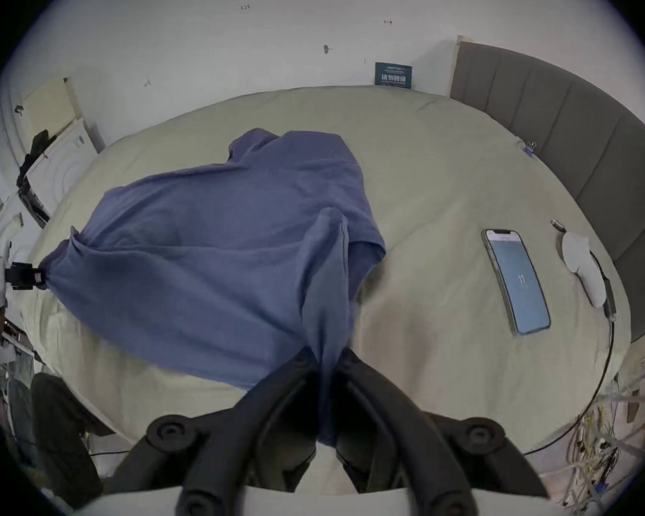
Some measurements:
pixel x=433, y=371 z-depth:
147 millimetres.
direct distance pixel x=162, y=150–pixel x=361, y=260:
640 millimetres.
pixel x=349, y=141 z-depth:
349 millimetres.
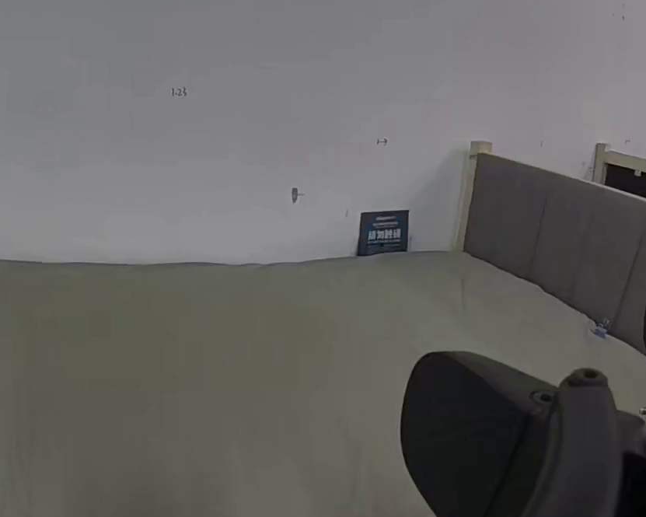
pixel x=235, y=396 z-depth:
700 millimetres.
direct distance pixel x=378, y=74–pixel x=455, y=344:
774 millimetres.
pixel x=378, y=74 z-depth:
1227 millimetres.
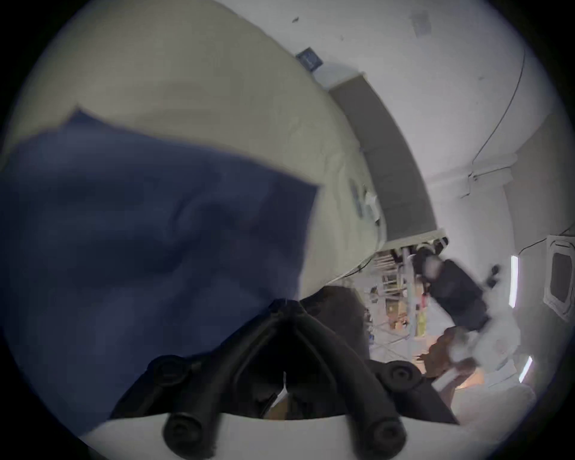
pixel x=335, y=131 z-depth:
564 millimetres.
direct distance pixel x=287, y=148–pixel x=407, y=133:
2224 millimetres.
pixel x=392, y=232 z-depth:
722 millimetres.
